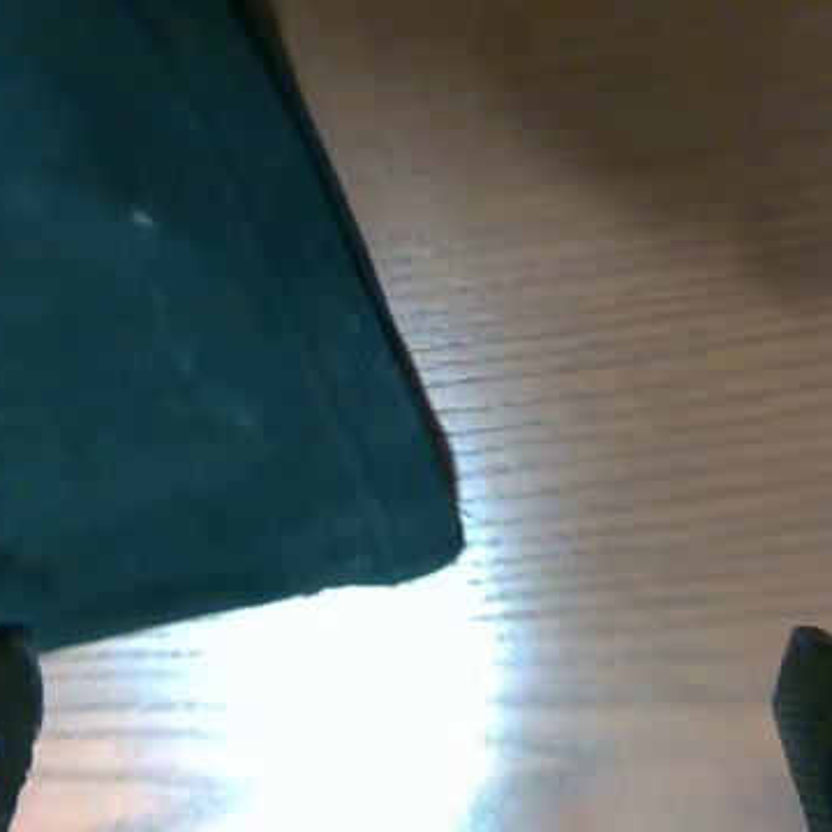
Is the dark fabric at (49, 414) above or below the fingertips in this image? The dark fabric at (49, 414) appears above the fingertips in the image.
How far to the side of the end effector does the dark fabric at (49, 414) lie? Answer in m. Estimate: 0.078 metres to the left.
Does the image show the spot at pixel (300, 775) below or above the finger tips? In the image, the spot at pixel (300, 775) is below the finger tips.
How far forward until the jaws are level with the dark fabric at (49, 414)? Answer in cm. 7.6 centimetres.
